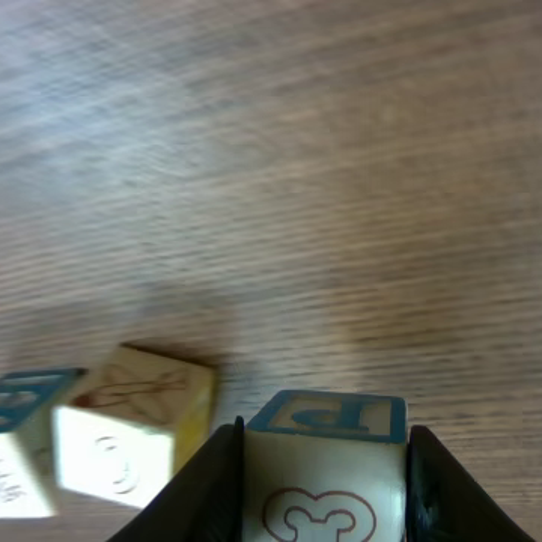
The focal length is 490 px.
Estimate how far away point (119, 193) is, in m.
0.128
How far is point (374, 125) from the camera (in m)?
0.113
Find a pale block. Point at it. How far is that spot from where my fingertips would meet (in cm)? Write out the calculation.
Where the fingertips would meet: at (324, 449), depth ~ 9.5 cm
Pale block: at (134, 411), depth ~ 12.4 cm
Ahead = object depth - fingertip depth = 12.4 - 9.5 = 2.9 cm
Right of the fingertips ~ -4.8 cm
Down from the fingertips ~ 0.1 cm
Total distance = sqrt(ahead**2 + right**2 + down**2) = sqrt(2.9**2 + (-4.8)**2 + 0.1**2) = 5.6 cm
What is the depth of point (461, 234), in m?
0.120
